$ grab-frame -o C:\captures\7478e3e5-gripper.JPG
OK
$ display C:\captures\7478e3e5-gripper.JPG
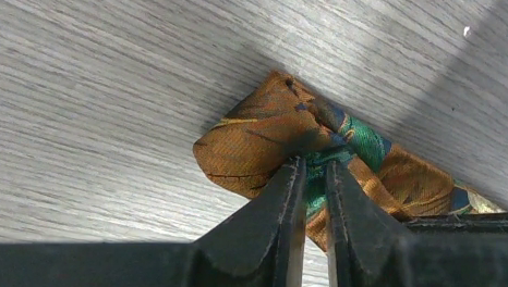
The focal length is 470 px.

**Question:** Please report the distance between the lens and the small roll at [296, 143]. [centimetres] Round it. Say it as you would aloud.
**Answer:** fourteen centimetres

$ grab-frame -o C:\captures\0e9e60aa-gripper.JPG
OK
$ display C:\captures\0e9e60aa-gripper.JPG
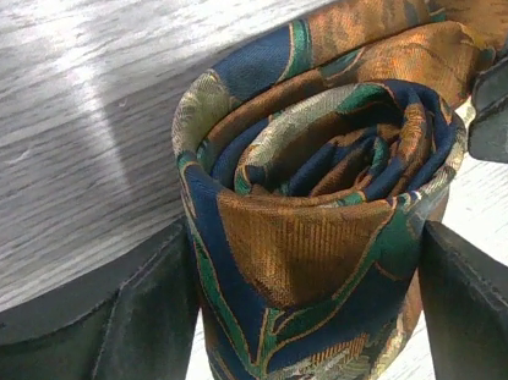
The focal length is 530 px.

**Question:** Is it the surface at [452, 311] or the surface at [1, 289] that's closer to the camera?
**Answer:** the surface at [452, 311]

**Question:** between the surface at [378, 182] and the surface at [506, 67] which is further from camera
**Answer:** the surface at [506, 67]

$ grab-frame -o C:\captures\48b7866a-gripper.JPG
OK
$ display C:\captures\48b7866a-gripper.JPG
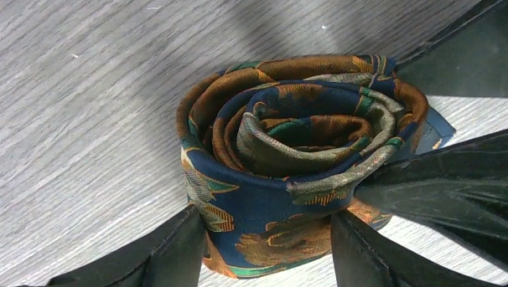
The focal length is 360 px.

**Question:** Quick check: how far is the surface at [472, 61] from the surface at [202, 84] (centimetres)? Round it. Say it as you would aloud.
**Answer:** ten centimetres

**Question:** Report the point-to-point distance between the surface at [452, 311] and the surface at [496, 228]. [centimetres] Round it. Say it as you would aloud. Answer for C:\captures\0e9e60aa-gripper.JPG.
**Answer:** fourteen centimetres

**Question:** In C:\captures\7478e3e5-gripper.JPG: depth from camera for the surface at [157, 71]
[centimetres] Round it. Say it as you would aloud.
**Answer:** thirteen centimetres

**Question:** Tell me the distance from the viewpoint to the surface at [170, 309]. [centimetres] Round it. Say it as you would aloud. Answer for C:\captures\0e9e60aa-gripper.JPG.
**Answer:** twelve centimetres

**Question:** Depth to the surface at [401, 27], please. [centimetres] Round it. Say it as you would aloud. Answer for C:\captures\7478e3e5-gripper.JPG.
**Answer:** fifteen centimetres

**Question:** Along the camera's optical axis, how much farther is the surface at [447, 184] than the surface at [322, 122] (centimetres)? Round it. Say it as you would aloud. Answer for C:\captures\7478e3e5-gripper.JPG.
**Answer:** three centimetres

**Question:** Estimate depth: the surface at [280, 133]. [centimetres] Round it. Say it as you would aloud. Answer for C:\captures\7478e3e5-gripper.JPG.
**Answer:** thirteen centimetres

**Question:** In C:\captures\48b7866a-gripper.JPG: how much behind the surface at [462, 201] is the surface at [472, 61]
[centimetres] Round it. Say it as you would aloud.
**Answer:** three centimetres

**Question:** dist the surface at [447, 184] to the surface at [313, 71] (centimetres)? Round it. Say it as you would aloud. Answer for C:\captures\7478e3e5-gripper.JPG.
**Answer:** seven centimetres

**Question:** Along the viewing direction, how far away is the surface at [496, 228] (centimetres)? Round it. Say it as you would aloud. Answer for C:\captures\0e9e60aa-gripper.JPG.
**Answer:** twenty-three centimetres

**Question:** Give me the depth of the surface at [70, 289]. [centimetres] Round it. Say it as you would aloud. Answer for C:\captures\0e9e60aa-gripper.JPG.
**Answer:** ten centimetres

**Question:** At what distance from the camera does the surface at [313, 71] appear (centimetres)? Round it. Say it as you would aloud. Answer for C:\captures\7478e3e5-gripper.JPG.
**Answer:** fifteen centimetres

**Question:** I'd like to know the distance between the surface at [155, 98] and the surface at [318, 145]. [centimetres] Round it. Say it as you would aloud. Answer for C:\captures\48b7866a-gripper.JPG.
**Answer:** seven centimetres

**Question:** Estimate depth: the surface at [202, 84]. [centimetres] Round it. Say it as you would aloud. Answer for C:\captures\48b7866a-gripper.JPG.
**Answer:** fourteen centimetres

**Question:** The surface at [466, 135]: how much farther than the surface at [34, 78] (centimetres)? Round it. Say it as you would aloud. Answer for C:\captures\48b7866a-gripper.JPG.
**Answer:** four centimetres

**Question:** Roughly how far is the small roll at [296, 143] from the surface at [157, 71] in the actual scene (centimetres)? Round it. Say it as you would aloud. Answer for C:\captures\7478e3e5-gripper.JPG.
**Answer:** four centimetres

